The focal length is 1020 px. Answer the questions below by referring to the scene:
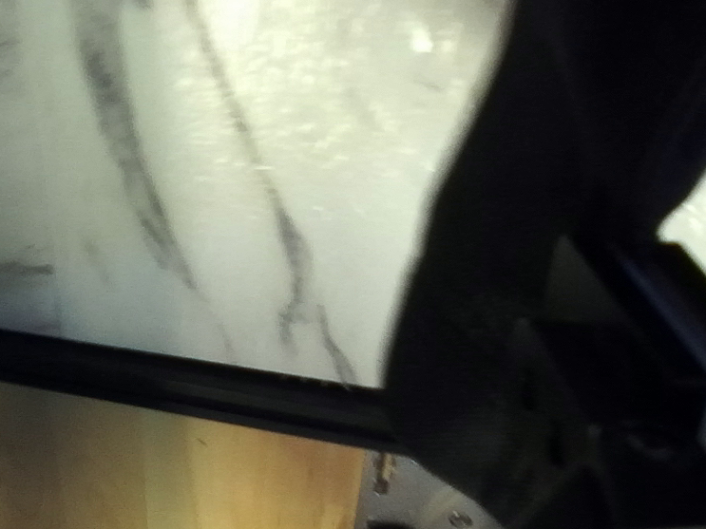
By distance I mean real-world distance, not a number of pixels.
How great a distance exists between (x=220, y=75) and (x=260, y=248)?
0.238ft

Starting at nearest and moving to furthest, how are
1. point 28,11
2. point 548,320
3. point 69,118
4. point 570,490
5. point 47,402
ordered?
point 570,490 → point 548,320 → point 28,11 → point 69,118 → point 47,402

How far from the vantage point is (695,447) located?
0.122m

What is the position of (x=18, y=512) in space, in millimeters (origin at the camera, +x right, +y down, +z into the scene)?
(-179, 133, 536)

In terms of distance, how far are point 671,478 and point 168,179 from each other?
0.967 feet

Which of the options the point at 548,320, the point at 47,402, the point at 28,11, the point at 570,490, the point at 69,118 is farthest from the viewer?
the point at 47,402

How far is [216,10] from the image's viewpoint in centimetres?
34.4

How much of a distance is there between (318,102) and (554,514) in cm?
26.1

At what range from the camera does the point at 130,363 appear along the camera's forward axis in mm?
439

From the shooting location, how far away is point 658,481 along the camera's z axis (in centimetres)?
11.4

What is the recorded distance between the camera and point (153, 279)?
1.365 ft

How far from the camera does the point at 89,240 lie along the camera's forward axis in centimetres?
40.8

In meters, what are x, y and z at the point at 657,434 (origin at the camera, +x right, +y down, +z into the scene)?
(0.034, 0.019, 0.123)

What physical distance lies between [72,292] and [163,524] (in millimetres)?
156

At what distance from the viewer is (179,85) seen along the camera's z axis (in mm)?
363

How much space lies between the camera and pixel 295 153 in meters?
0.373

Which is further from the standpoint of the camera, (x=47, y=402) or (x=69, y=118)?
(x=47, y=402)

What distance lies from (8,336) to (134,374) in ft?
0.199

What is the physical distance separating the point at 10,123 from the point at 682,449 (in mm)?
315

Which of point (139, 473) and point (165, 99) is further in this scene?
point (139, 473)

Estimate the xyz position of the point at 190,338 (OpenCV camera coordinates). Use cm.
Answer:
(-6.8, 3.1, 43.3)

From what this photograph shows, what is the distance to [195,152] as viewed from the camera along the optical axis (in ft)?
1.240

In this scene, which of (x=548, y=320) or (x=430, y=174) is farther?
(x=430, y=174)
